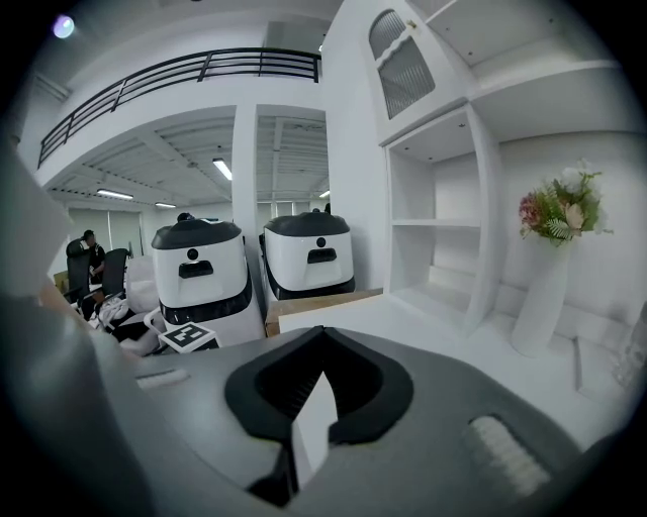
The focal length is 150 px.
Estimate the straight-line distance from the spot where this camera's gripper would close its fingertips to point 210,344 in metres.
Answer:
0.188

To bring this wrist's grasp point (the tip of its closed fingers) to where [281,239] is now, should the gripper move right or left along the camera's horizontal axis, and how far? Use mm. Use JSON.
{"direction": "left", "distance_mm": 210}

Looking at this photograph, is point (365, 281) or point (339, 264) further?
point (365, 281)

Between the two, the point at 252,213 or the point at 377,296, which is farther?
the point at 252,213

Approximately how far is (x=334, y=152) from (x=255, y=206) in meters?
0.910

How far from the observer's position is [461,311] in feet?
1.062

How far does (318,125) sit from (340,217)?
196.0 cm

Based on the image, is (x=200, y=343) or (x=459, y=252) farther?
(x=459, y=252)

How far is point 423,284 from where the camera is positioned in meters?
0.525

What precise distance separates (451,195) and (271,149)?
2922 mm

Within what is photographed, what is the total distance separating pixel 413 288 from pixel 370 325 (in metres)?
0.266

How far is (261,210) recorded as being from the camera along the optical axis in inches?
166.11

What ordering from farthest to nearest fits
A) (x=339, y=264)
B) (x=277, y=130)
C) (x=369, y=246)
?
(x=277, y=130) → (x=369, y=246) → (x=339, y=264)

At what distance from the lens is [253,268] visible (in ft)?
4.479

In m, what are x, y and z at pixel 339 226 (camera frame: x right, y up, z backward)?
(0.085, 0.149, -0.845)

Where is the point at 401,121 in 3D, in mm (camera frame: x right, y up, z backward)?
(209, 354, -308)

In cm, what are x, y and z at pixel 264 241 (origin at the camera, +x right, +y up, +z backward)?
(-38.2, 7.3, -93.9)

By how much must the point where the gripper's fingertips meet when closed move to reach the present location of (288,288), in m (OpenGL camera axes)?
(-0.178, -0.130, -0.668)

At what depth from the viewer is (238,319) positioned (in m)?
0.733

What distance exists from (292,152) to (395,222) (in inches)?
119.54

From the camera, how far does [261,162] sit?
2790 mm

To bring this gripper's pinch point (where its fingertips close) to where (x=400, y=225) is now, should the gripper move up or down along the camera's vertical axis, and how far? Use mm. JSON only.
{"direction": "up", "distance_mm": 141}

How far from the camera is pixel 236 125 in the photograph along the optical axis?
3.596 feet

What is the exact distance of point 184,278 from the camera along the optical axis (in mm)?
570

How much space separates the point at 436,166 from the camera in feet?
1.504

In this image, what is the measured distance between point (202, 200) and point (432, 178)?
574.2 centimetres

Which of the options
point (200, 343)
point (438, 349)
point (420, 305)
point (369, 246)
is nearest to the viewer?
point (200, 343)
